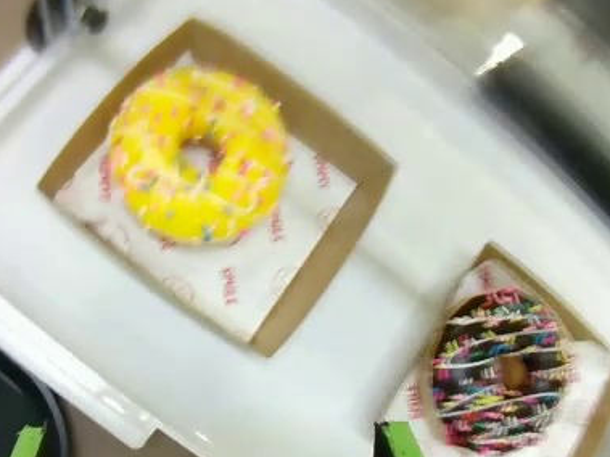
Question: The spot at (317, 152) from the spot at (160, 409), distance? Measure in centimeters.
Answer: About 16.1 cm.

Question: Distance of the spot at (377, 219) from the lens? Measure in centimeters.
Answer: About 32.4 cm.

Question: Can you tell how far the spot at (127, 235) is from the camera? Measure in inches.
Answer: About 11.6 in.

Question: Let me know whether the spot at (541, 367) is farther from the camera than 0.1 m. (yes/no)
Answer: Yes.

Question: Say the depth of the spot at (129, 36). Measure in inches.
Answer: About 12.8 in.

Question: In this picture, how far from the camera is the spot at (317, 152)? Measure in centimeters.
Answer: About 32.3 cm.

